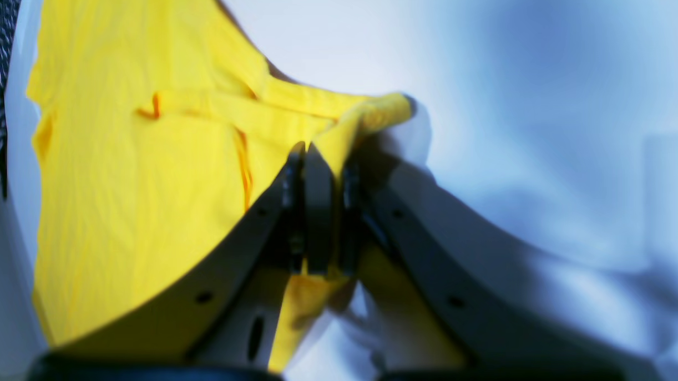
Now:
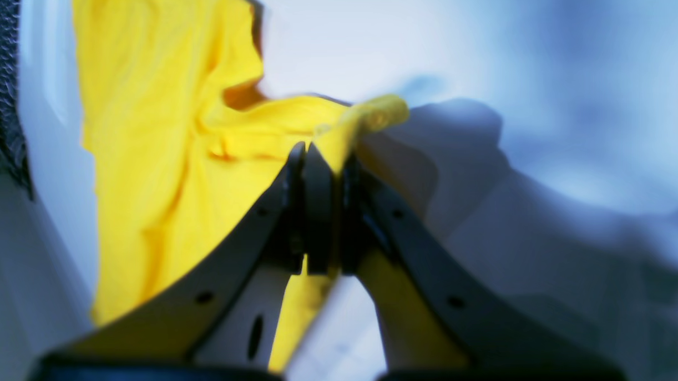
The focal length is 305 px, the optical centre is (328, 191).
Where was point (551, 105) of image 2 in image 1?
out of view
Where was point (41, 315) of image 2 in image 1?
out of view
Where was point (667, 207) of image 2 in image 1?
out of view
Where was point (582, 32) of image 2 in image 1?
out of view
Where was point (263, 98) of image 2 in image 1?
hidden
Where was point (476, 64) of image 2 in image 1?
out of view
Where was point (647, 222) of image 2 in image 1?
out of view
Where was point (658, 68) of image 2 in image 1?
out of view
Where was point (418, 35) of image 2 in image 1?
out of view
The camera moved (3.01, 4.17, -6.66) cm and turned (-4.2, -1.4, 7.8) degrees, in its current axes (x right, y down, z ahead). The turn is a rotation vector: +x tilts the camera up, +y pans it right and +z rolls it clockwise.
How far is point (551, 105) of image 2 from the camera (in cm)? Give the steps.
Match in image 1: out of view, so can't triangulate
Depth by eye: about 8.9 cm
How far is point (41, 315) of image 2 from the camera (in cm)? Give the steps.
Match in image 1: out of view, so can't triangulate
Depth by eye: about 61.6 cm
